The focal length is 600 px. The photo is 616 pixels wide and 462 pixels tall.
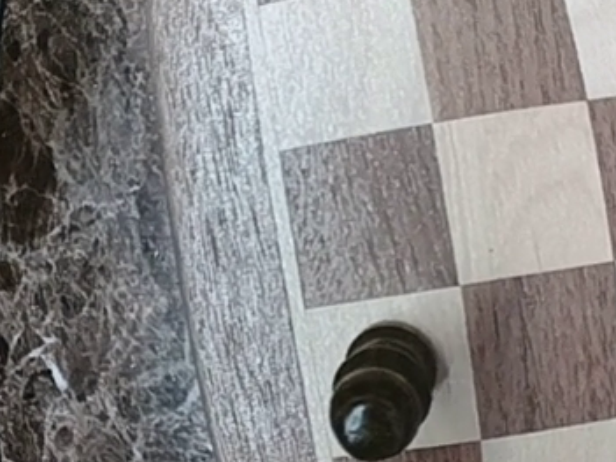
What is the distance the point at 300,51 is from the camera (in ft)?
0.376

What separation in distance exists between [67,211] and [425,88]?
0.100m

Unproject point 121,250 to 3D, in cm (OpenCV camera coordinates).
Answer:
(-4.8, 0.4, 15.1)

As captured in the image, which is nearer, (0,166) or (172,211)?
(172,211)

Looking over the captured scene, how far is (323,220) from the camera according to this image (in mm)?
114

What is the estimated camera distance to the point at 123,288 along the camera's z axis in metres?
0.151

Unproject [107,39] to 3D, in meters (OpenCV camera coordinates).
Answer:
(-0.054, -0.052, 0.152)

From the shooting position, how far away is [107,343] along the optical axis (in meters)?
0.152

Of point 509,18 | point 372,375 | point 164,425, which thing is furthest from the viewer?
point 164,425

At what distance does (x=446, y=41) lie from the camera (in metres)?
0.108

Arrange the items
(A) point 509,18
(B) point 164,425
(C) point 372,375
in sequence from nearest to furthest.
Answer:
(C) point 372,375
(A) point 509,18
(B) point 164,425

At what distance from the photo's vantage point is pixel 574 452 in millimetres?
103

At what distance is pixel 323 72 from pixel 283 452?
0.076 meters

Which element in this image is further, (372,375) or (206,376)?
(206,376)

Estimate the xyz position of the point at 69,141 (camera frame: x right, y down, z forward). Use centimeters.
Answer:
(-6.5, -2.5, 15.5)

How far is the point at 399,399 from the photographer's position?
0.073m

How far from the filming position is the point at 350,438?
0.235 feet

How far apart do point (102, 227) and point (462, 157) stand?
0.309 ft

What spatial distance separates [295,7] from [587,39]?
2.23 inches

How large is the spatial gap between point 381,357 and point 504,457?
4.1 centimetres

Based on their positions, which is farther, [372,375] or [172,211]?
[172,211]

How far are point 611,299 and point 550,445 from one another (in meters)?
0.031

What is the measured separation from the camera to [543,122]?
104 mm
